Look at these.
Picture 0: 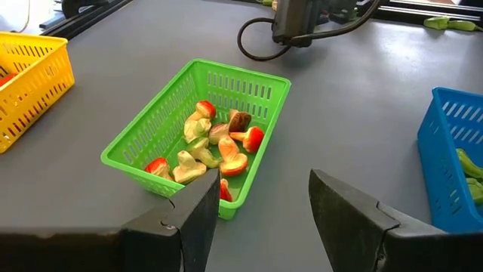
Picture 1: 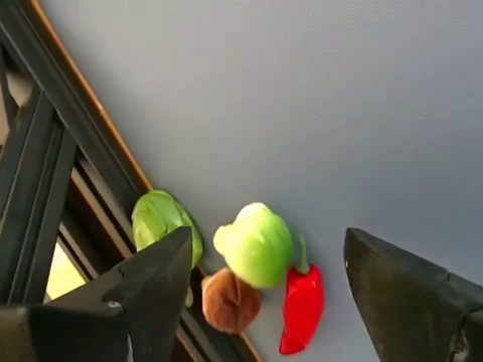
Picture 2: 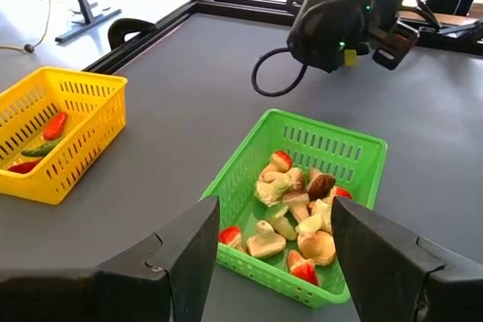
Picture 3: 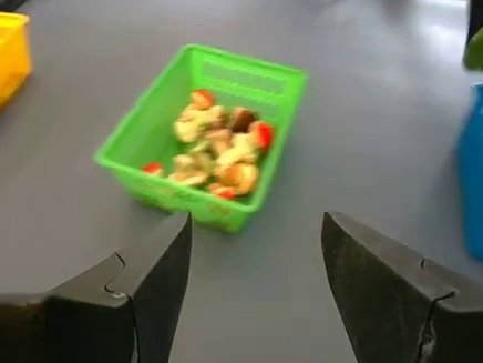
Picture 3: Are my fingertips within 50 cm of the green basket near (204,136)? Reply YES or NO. YES
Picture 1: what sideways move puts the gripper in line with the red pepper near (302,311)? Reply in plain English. Best guess: 2.4 cm right.
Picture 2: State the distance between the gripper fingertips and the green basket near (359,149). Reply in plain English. Roughly 18.8 cm.
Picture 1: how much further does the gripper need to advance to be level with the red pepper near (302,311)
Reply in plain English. 2.6 cm or so.
